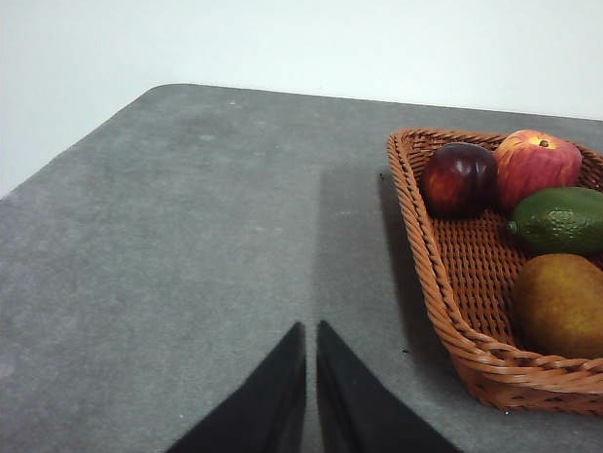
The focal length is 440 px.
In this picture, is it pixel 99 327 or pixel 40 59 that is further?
pixel 40 59

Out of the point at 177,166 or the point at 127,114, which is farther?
the point at 127,114

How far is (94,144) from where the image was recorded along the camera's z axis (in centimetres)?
48.4

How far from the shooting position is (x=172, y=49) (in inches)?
26.57

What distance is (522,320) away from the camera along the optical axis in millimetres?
256

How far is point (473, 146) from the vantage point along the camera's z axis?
0.37 m

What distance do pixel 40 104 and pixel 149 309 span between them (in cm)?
61.4

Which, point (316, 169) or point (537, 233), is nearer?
point (537, 233)

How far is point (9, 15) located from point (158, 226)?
21.11 inches

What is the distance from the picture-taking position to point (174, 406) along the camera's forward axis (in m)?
0.22

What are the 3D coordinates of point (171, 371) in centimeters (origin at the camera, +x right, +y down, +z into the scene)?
(-7.0, 7.9, 24.1)

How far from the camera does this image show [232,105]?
0.64 meters

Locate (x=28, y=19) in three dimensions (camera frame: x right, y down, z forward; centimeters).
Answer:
(-40.3, -30.5, 66.3)

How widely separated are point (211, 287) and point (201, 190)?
14.1 cm

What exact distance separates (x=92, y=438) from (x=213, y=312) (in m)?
0.10

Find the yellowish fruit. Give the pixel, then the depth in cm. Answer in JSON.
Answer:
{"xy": [565, 304], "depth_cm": 23.4}

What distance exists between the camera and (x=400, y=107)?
2.227ft

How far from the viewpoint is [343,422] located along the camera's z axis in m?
0.08
